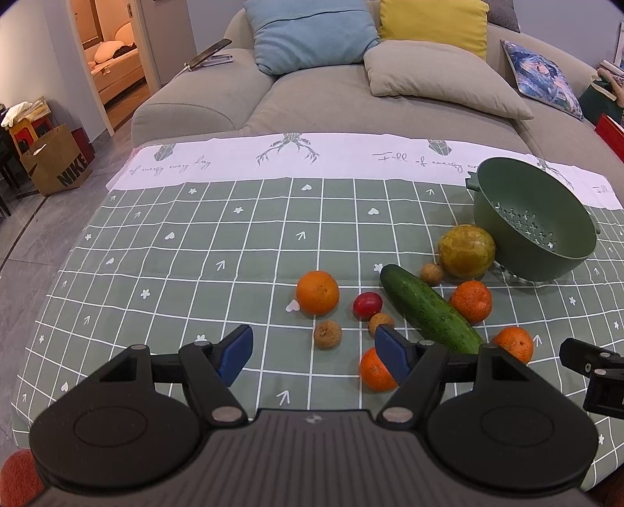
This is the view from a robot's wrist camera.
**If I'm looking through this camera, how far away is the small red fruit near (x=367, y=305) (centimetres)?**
Roughly 28.7 cm from the viewpoint.

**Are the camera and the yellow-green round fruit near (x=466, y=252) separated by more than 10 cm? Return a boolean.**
True

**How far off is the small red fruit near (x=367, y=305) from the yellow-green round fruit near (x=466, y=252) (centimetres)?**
Just about 12.2 cm.

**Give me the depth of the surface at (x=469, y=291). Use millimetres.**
Maybe 269 mm.

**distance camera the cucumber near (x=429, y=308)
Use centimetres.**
26.6 cm or so.

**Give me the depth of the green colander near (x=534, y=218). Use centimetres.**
Looks like 36.9 cm.

